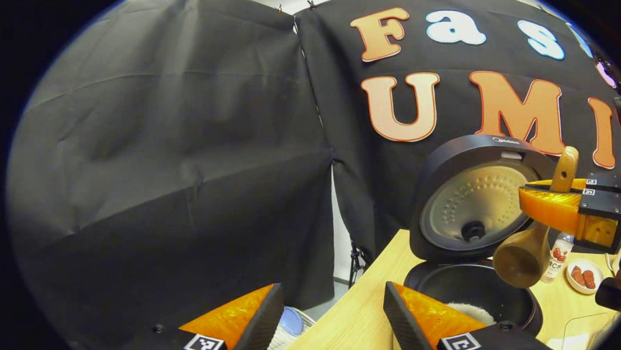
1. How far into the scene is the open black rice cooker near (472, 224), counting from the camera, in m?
0.279 metres
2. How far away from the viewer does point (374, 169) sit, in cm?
107.6 centimetres
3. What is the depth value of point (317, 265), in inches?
46.7 inches
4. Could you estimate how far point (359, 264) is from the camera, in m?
1.254 metres
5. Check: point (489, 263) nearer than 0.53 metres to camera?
yes
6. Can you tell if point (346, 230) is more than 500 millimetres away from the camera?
yes
